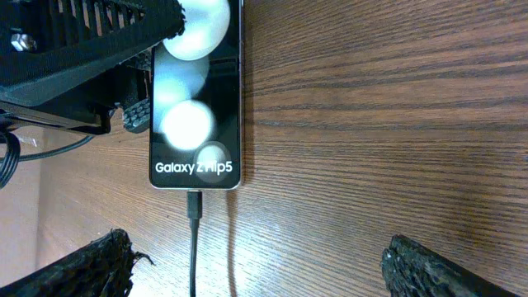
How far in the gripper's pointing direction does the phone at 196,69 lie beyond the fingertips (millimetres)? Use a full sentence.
In the pointing direction, the distance still to close between the jaws and the phone at 196,69 is 112 mm.
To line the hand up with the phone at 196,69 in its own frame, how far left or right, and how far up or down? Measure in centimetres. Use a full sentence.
The alignment correction needed for the phone at 196,69 in gripper coordinates is 4.4 cm left and 4.4 cm up.
